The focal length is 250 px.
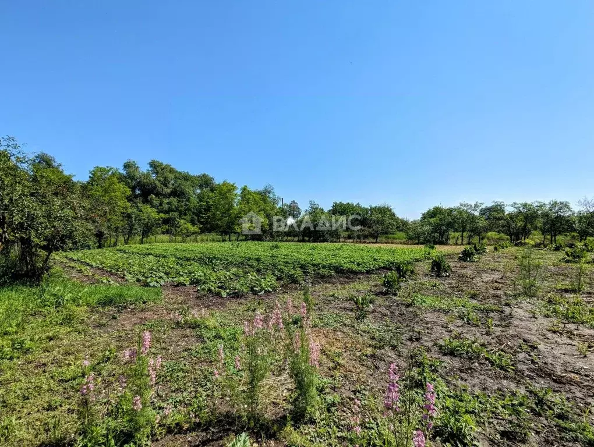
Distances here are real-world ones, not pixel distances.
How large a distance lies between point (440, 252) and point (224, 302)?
20302 mm

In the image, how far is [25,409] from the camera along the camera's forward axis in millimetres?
3441

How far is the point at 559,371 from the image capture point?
4406mm

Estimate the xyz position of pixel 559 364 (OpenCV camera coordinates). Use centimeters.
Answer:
(481, 258, 463)

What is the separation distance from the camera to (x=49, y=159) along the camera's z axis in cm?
4831

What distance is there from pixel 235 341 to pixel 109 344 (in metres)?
2.65

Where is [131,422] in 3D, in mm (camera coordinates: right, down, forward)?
(-1972, 2367, 3006)

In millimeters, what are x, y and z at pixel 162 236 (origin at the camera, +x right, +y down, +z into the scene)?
(-22183, 2156, 41562)

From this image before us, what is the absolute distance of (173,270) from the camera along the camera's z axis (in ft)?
41.2

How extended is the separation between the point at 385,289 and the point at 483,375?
5.71m

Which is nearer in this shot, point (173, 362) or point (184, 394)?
point (184, 394)

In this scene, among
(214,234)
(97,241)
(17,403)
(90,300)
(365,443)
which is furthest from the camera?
(214,234)

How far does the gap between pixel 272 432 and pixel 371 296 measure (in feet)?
21.9

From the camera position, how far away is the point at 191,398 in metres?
3.73

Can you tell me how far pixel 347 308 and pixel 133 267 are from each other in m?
11.5

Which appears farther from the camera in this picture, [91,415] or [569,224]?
[569,224]

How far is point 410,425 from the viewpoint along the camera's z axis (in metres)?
2.34

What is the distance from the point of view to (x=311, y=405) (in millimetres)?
3357

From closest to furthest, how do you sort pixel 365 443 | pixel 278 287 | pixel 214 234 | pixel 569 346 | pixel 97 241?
pixel 365 443
pixel 569 346
pixel 278 287
pixel 97 241
pixel 214 234

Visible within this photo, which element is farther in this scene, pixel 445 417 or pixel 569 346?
pixel 569 346

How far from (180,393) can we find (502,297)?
1043cm

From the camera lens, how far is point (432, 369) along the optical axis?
450 cm

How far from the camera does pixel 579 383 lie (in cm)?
406
